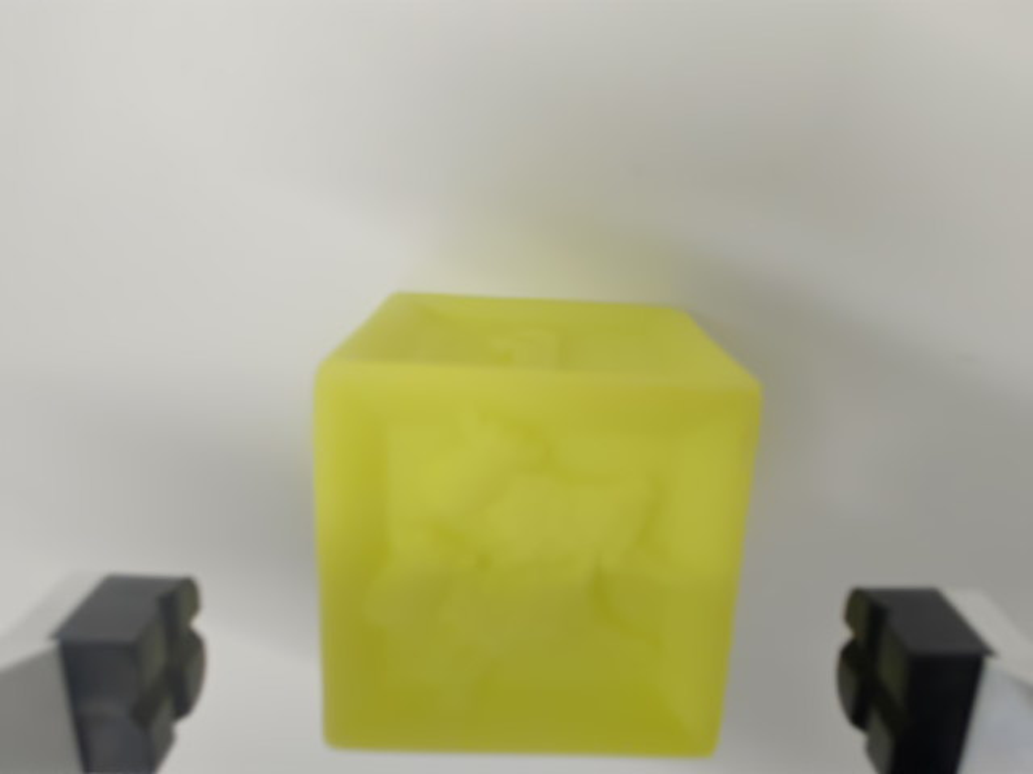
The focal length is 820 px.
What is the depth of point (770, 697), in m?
0.175
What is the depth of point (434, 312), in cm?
13.7
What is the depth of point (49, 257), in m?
0.148
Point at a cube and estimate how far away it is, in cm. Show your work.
Location: (533, 463)
Edge pixels: (317, 520), (743, 530)
Apparent size = sqrt((743 - 317)^2 + (530 - 520)^2) = 426 px
Real size: about 5.7 cm
Depth = focal length * real size / apparent size = 820 * 5.7 / 426 = 11.0 cm
